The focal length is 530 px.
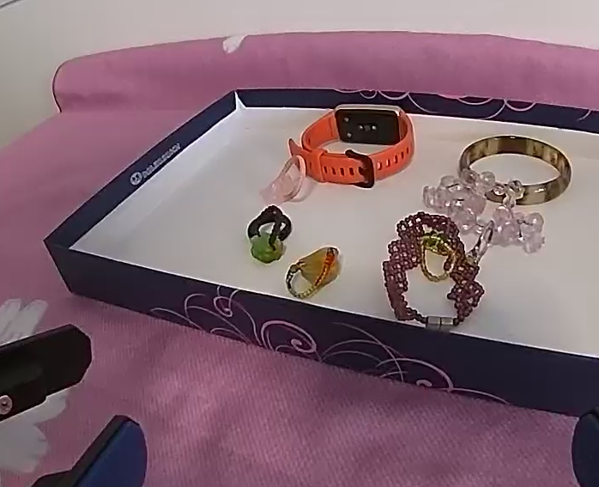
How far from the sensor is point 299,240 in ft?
0.837

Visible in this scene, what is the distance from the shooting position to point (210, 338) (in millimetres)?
214

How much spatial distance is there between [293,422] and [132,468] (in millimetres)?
80

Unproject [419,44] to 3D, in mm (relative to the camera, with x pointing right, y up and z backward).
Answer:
(87, 151, -369)

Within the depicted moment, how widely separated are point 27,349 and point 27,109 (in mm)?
720

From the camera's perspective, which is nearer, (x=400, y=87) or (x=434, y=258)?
(x=434, y=258)

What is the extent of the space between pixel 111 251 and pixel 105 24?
38.2 centimetres

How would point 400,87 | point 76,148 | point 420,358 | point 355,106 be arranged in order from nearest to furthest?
point 420,358 → point 355,106 → point 400,87 → point 76,148

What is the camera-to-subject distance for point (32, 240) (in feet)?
1.024

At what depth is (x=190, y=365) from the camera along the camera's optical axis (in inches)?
8.02

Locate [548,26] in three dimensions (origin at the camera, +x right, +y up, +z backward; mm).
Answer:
(174, 160, -324)

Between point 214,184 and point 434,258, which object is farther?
point 214,184

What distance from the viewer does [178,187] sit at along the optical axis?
32.5 cm

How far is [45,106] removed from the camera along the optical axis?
2.239 feet

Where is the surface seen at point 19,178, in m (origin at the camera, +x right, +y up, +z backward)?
(-0.243, 0.058, -0.406)

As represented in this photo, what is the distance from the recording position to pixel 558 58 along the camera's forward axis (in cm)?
31.9

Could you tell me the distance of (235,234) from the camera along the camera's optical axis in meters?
0.270

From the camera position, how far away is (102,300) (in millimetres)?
246

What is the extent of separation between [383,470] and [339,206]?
15.0cm

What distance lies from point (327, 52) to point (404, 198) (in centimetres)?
19.5

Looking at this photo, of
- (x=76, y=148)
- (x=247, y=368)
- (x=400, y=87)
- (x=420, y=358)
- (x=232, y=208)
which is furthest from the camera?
(x=76, y=148)

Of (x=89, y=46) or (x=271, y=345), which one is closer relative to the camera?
(x=271, y=345)

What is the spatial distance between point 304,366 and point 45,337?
0.315ft
